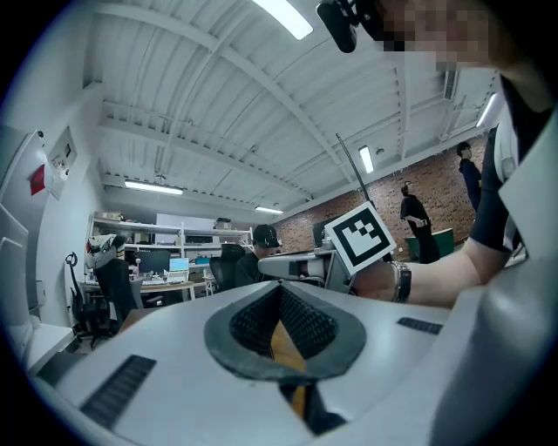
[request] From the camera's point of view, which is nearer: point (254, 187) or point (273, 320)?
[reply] point (273, 320)
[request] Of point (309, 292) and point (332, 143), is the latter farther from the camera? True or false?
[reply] true
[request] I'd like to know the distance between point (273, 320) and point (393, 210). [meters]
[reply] around 4.40 meters
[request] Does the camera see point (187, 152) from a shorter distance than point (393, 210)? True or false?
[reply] true
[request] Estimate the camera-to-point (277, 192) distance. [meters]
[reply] around 4.09 meters
